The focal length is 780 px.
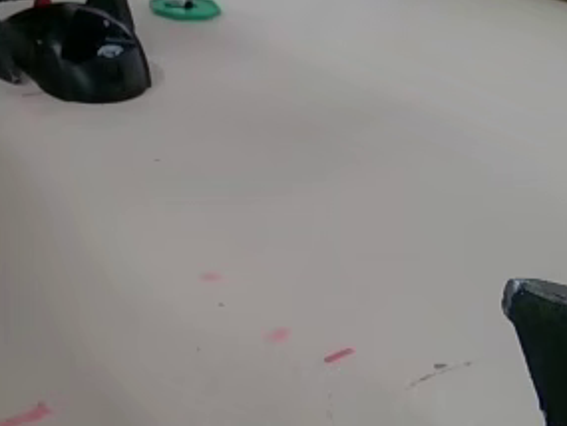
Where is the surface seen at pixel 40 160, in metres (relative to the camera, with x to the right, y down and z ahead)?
(-0.103, -0.023, 0.323)

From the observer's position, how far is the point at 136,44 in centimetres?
39.6

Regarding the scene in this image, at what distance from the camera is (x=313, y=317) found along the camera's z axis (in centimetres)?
26.3

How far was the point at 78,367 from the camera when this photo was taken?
0.221m

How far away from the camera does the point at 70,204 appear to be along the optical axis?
0.973 ft

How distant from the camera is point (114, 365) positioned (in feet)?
0.737

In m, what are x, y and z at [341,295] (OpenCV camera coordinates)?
(0.019, 0.029, 0.277)

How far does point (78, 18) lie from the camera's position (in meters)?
0.389

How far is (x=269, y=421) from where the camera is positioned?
0.218 m

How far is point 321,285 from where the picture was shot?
28.0cm

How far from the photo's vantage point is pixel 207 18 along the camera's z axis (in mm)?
522
